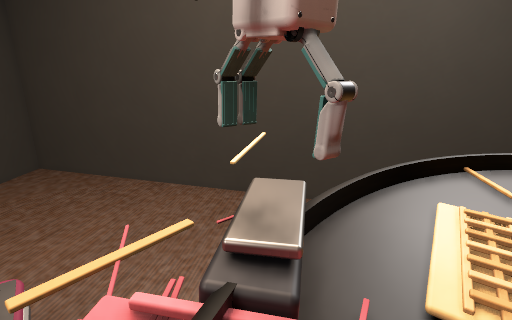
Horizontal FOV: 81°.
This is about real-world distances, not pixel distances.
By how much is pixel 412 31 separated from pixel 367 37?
0.25 m

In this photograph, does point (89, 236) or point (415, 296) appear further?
point (89, 236)

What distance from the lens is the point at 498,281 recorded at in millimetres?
268

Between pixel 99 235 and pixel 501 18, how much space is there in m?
2.49

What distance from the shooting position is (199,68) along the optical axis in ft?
6.62

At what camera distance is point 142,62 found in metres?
2.07

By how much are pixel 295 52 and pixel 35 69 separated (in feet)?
6.31

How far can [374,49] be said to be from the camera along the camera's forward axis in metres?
1.79

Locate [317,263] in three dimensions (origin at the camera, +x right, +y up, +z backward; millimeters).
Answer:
(64, -107, -310)

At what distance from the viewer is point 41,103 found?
2318 millimetres

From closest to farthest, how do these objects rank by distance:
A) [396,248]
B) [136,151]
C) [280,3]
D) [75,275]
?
[280,3] < [75,275] < [396,248] < [136,151]

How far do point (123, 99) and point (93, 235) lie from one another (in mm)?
1018

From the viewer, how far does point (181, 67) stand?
203.6 centimetres

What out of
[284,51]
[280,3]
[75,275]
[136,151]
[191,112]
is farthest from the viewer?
[136,151]

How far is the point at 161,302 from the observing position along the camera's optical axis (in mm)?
225

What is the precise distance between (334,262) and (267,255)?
0.322 ft

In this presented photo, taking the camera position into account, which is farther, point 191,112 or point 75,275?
point 191,112

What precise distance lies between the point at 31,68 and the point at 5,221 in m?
1.18

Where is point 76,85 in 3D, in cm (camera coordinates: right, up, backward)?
(-132.6, 55.0, -221.7)

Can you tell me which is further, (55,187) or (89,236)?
(55,187)

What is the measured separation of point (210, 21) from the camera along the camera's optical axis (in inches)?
75.21

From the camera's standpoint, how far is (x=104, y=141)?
91.47 inches

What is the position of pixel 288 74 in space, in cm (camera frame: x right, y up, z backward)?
(20.9, 54.9, -192.7)
